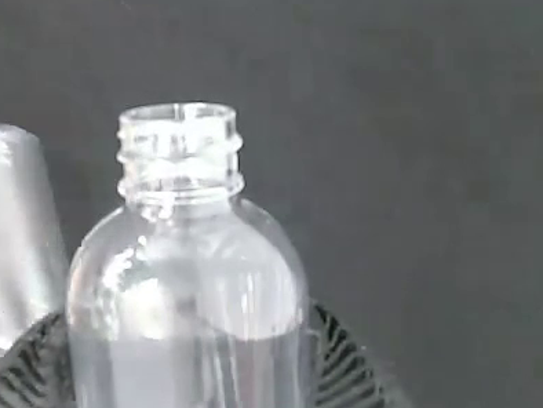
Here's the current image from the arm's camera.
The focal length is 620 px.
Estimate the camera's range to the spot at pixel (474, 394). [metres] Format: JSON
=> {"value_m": 0.283}
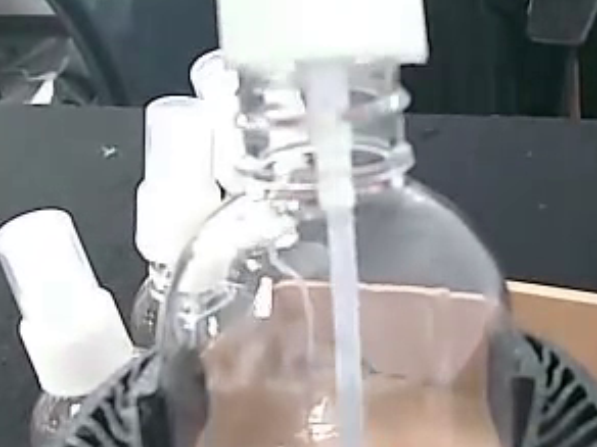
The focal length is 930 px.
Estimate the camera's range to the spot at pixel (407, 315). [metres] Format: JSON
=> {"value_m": 0.118}
